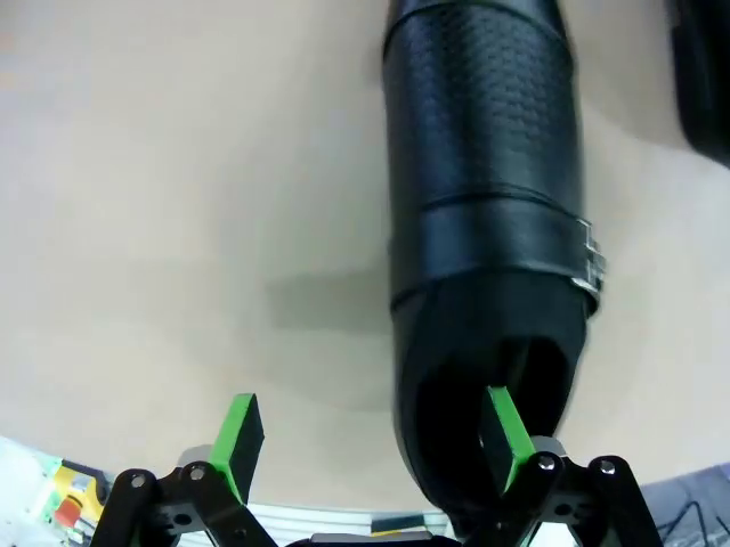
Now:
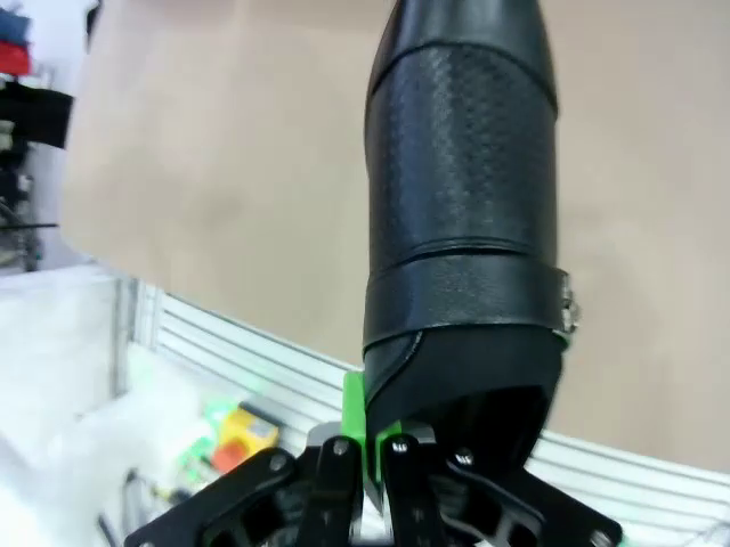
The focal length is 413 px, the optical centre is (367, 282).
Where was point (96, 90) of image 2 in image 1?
out of view
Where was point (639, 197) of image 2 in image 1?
[209, 246]
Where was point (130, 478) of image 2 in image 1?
out of view
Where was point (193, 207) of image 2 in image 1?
out of view
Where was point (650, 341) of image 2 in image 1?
[307, 415]
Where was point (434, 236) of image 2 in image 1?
moved
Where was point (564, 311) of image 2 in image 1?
on the gripper
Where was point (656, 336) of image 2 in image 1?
[313, 409]
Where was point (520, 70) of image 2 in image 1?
moved
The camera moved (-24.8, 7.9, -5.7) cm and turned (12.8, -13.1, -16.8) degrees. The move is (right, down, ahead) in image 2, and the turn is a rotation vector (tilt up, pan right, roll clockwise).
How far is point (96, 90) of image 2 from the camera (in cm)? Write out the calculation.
Match in image 1: out of view, so can't triangulate
Depth by eye ~ 43.7 cm
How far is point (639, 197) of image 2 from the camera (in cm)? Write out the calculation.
Match in image 1: (209, 246)
Lens distortion: too large to triangulate
Depth by eye ~ 27.4 cm
